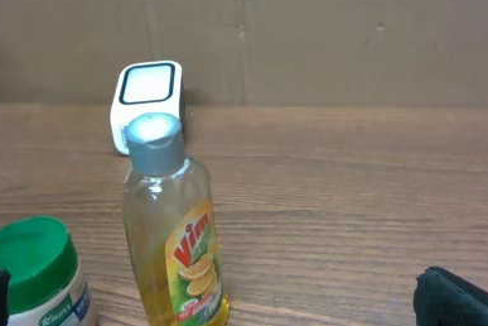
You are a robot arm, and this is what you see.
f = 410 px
How far ahead of the fingertips, along the gripper's axis, is the bottle at 172,240 (mm)? Format: JSON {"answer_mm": 111}
300 mm forward along the gripper axis — would that still leave it short of the green-lidded jar at 29,249? Format: JSON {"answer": false}
If I wanted my jaws lined up with the bottle at 172,240, how far would I slide sideways (mm)? Format: JSON Positive means right. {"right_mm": -28}
The gripper must shift which way to line up with the green-lidded jar at 29,249, left or right? Format: JSON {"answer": "left"}
